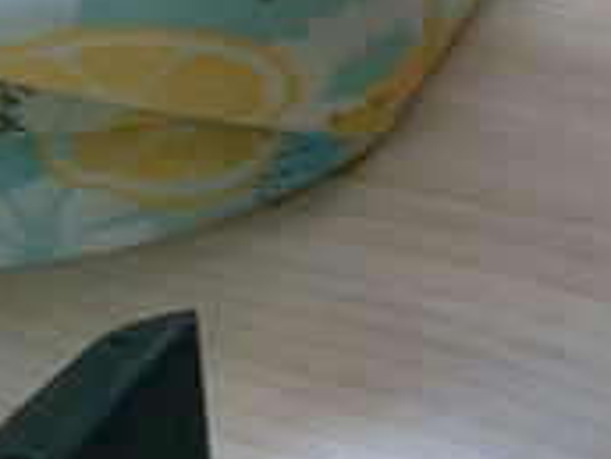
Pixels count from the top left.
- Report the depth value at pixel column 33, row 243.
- About 0.160 m
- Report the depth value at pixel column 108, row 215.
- About 0.158 m
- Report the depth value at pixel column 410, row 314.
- About 0.149 m
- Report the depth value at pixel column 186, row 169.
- About 0.156 m
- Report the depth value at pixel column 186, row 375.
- About 0.093 m
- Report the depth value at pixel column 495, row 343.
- About 0.140 m
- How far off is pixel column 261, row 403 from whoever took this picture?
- About 0.147 m
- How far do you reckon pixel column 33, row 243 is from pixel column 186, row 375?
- About 0.078 m
